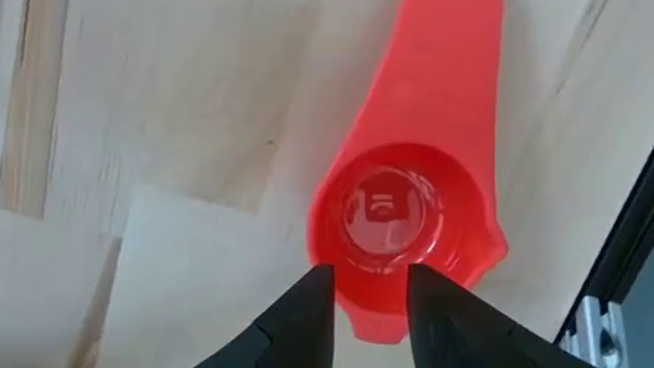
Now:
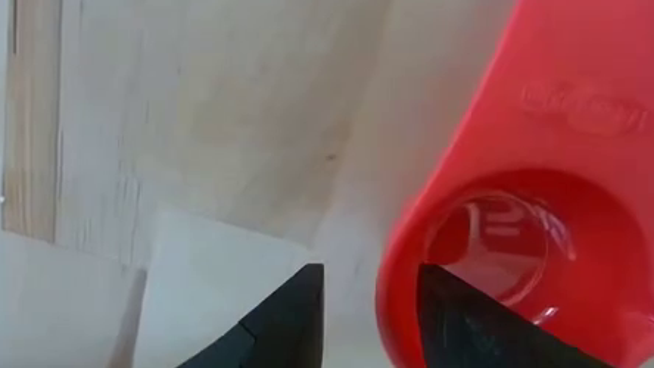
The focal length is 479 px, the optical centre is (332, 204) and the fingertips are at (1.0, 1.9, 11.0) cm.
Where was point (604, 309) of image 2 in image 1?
[456, 243]
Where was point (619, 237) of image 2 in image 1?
[463, 187]
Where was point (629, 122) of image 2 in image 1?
[465, 110]
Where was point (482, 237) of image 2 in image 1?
[373, 197]
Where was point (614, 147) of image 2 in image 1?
[457, 127]
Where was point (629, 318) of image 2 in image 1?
[473, 248]
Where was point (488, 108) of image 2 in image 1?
[376, 102]
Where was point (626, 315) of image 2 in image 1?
[471, 246]
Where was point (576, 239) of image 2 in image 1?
[436, 192]
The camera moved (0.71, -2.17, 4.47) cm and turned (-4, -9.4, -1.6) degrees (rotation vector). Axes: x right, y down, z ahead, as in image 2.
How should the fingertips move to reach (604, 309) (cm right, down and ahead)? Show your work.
Match in image 1: (456, 243)
Lens distortion: small
Without the rotation = (456, 243) rotated by (4, 9.4, 1.6) degrees = (543, 215)
Shift in y = 215 − 309 = -94 px
Pixels from centre = 215 − 204 = 11 px
Depth = (focal length × move down − pixels from centre × move ahead) / shift = (479 × (-2.17) − 11 × 4.47) / (-94) = (-1039.43 − 49.17) / (-94) = -1088.6 / (-94) = 11.6 cm
Right of the camera = (x − centre x) × depth / focal length = (604 − 332) × 11.6 / 479 = 6.6 cm
Down from the camera = (y − centre y) × depth / focal length = (309 − 204) × 11.6 / 479 = 2.5 cm
From the fingertips = (right, down, depth) − fingertips = (6.6, 2.5, 11.6) − (1.0, 1.9, 11.0) = (5.6, 0.6, 0.6) cm
If I closed now, would that point be between the fingertips? no
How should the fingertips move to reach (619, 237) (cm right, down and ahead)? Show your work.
Match in image 1: (463, 187)
Lens distortion: small
Without the rotation = (463, 187) rotated by (4, 9.4, 1.6) degrees = (554, 156)
Shift in y = 156 − 237 = -81 px
Pixels from centre = 156 − 204 = -48 px
Depth = (focal length × move down − pixels from centre × move ahead) / shift = (479 × (-2.17) − (-48) × 4.47) / (-81) = (-1039.43 − (-214.56)) / (-81) = -824.87 / (-81) = 10.2 cm
Right of the camera = (x − centre x) × depth / focal length = (619 − 332) × 10.2 / 479 = 6.1 cm
Down from the camera = (y − centre y) × depth / focal length = (237 − 204) × 10.2 / 479 = 0.7 cm
From the fingertips = (right, down, depth) − fingertips = (6.1, 0.7, 10.2) − (1.0, 1.9, 11.0) = (5.1, -1.2, -0.8) cm
If I closed now, would that point be between the fingertips? no
